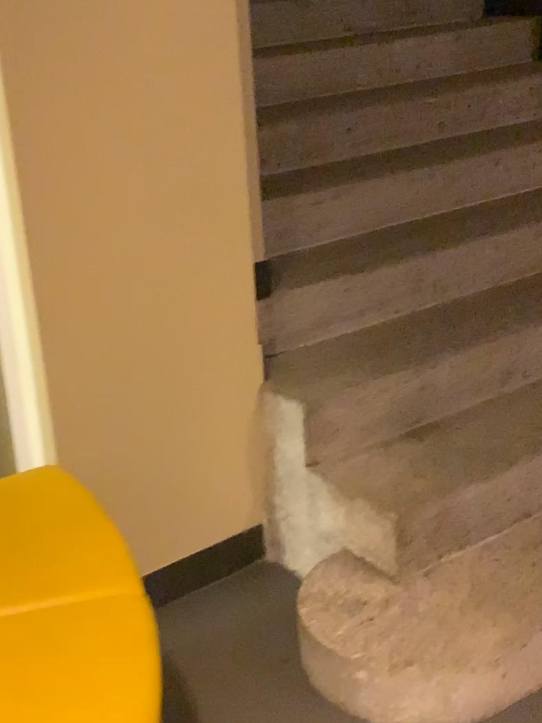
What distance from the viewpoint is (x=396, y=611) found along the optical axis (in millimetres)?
2238

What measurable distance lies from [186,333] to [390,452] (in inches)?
21.5

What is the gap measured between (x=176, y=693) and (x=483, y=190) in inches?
74.9

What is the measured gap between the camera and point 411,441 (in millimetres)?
2559

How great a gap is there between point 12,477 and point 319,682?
2.39ft

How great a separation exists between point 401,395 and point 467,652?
2.29 feet

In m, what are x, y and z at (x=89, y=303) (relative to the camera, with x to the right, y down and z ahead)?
(-0.38, -0.12, 2.25)

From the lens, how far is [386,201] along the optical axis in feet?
10.6

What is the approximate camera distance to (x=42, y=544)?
1.83 meters

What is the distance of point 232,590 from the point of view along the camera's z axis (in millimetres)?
2613

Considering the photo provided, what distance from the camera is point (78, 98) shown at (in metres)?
2.11

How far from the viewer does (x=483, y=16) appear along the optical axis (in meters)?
4.24

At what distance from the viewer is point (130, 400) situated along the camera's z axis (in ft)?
7.78

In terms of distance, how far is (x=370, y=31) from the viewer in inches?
156

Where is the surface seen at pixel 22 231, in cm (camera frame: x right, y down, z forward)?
(-49, -25, 212)

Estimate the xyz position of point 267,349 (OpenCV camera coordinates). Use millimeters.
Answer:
(-7, -30, 2679)
